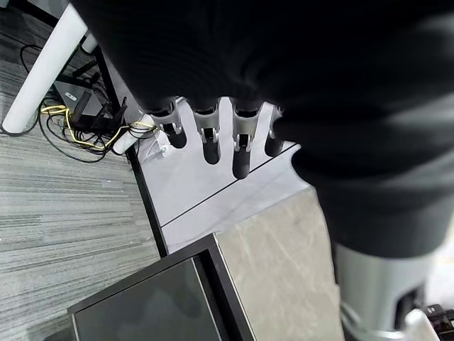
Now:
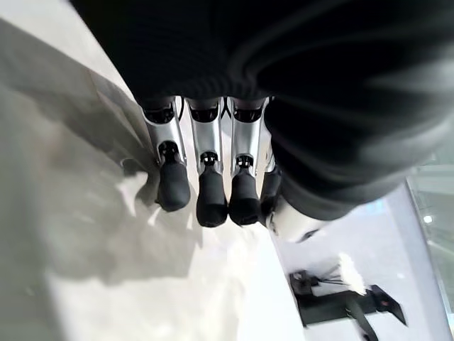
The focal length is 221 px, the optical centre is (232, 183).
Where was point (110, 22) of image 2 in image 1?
on the gripper
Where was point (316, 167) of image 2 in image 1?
on the gripper
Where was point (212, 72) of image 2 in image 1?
on the gripper
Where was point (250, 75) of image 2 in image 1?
on the gripper
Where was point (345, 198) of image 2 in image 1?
on the gripper
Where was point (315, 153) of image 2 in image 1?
on the gripper
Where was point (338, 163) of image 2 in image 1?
on the gripper
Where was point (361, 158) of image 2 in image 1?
on the gripper
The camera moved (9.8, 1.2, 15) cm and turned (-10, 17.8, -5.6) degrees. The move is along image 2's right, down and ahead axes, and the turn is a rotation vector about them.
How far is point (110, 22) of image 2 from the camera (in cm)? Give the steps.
Same point in image 1: it moves with the camera, so can't triangulate
Depth ~ 5.1 cm
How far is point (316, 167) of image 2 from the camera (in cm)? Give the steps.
Same point in image 1: it moves with the camera, so can't triangulate
Depth ~ 7.5 cm
